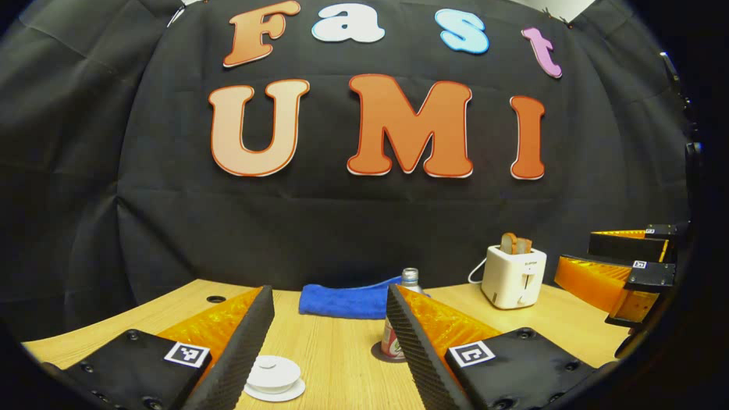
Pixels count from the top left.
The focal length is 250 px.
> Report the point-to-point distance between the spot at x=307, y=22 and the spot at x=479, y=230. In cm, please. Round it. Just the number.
96
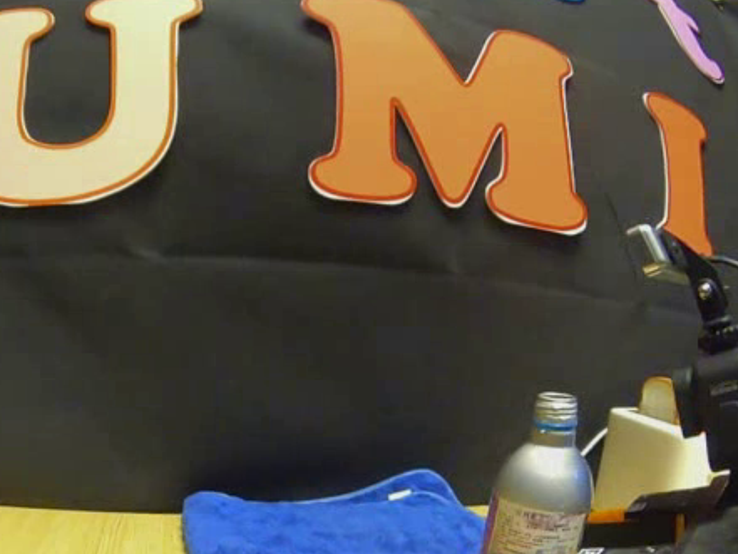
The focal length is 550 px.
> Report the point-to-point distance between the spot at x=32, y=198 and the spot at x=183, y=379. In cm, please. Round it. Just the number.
28
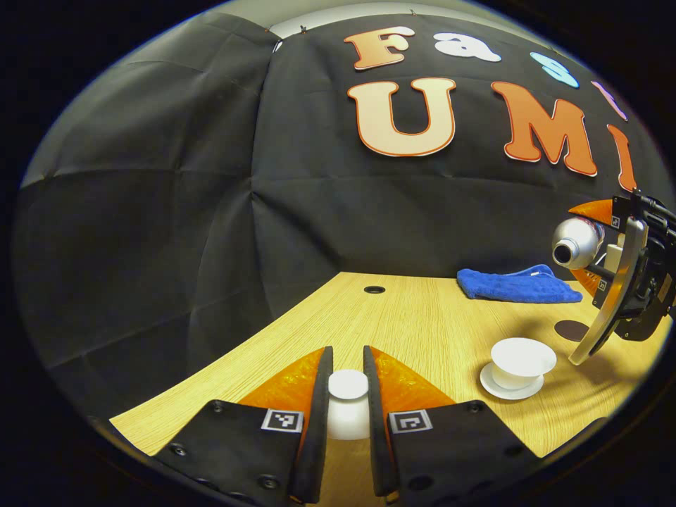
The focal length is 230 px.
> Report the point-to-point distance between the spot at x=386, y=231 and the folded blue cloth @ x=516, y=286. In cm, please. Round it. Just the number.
41
